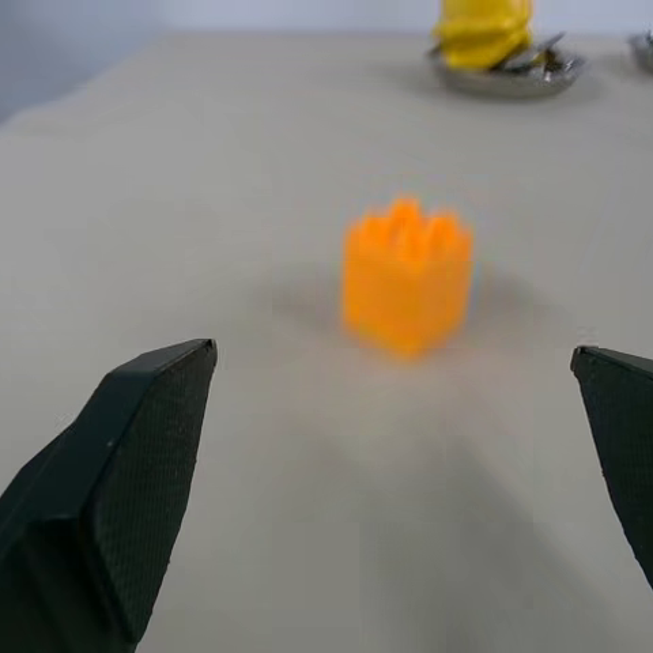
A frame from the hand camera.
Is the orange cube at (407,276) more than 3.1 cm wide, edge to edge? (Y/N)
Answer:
Y.
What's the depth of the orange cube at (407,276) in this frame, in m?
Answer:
0.188 m.
